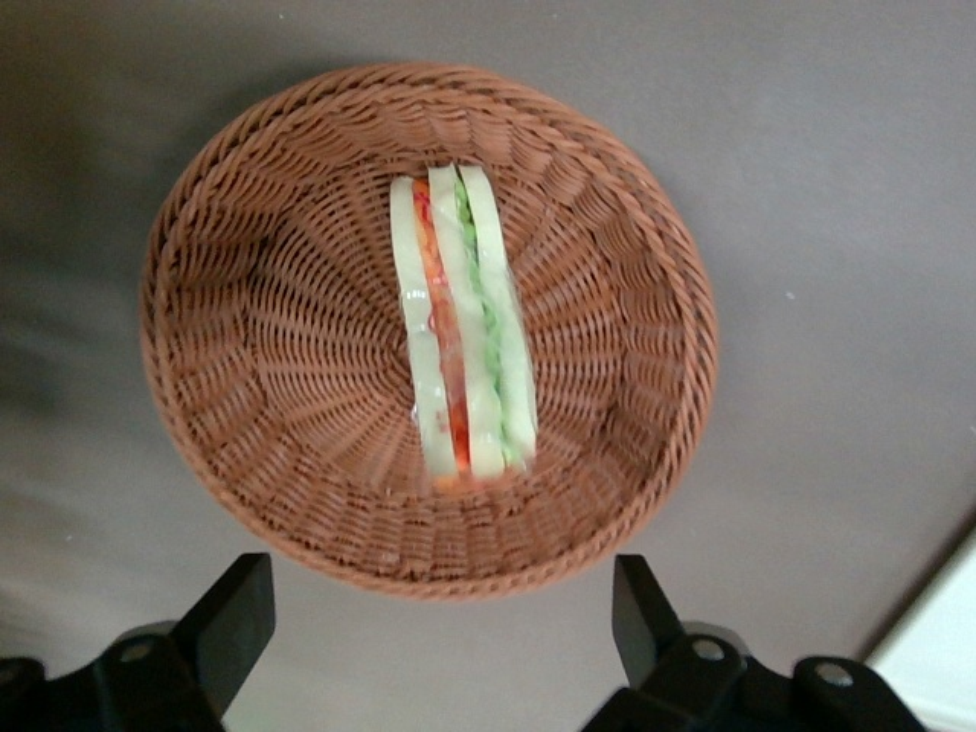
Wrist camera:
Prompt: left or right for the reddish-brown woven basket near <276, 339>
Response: Left.

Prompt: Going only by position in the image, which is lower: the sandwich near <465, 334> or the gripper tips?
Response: The gripper tips.

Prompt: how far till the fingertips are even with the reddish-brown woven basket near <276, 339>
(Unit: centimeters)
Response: 18.8 centimeters.

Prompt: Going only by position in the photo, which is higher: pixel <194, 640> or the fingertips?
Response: The fingertips.

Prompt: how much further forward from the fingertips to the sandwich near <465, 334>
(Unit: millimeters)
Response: 103 millimeters.

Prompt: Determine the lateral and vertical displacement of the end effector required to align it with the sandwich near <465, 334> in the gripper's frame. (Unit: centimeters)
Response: 0.1 centimeters right and 5.3 centimeters up.

